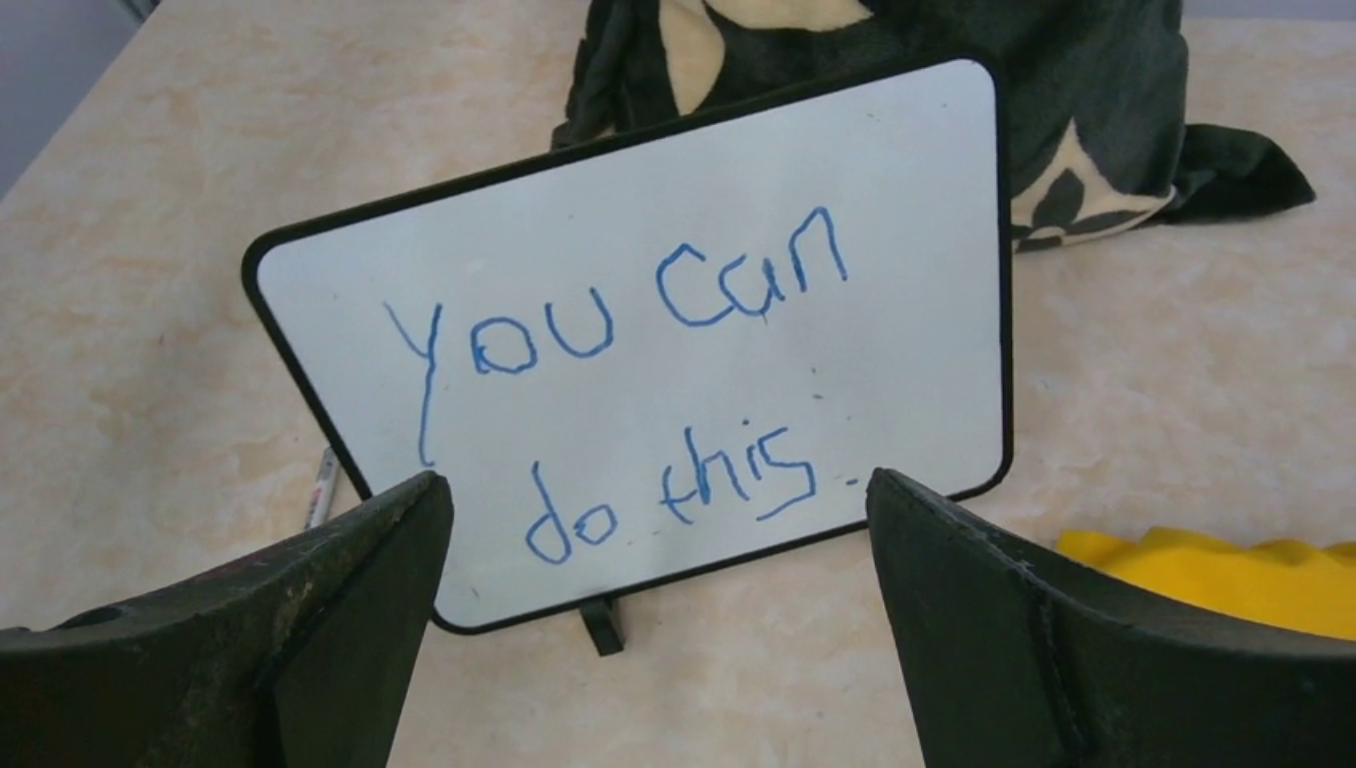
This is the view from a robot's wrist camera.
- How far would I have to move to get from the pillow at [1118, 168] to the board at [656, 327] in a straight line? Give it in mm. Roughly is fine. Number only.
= 298
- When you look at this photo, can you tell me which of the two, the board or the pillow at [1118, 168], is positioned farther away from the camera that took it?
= pillow
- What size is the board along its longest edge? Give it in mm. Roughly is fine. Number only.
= 296
